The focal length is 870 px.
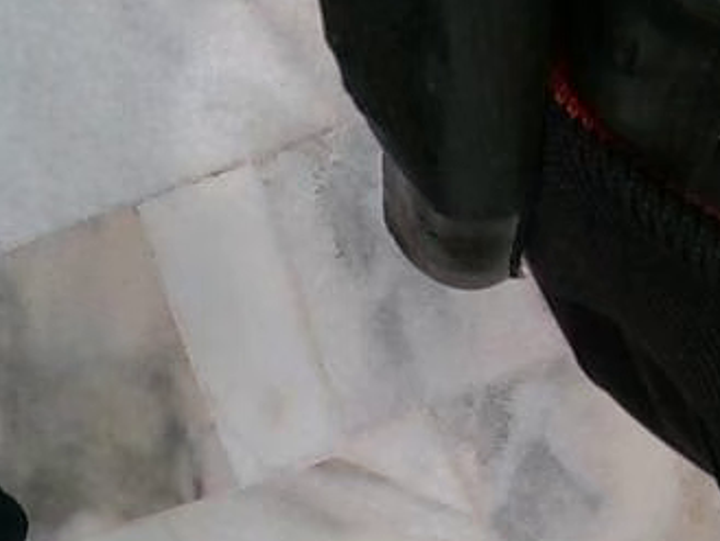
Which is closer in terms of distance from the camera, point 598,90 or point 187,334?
point 598,90

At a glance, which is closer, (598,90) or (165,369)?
(598,90)

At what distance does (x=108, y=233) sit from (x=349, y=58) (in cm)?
73.4

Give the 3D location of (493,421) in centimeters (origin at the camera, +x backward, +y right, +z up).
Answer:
(-81.4, 12.7, -14.3)

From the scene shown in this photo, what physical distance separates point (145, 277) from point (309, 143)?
0.190m

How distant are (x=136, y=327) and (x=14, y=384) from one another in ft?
0.446

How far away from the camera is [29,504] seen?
2.961 ft

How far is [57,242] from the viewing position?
0.782 metres

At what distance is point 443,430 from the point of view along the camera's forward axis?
822 millimetres

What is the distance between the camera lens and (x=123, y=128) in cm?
73.9

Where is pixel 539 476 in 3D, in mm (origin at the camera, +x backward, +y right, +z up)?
(-834, 176, -202)

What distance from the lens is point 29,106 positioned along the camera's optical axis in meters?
0.740

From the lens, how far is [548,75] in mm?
69

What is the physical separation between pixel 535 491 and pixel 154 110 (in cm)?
49.2

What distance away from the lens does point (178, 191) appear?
75.5 cm

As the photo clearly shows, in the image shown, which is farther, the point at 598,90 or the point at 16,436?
the point at 16,436

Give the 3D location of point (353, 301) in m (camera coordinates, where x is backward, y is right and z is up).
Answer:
(-0.778, -0.004, -0.028)

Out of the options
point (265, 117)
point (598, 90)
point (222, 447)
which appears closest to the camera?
point (598, 90)

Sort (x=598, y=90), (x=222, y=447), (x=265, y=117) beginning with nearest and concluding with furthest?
(x=598, y=90) → (x=265, y=117) → (x=222, y=447)

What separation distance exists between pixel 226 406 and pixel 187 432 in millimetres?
50

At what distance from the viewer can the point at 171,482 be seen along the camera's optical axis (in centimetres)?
87.3

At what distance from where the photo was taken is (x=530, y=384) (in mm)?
794

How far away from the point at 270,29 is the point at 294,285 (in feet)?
0.698
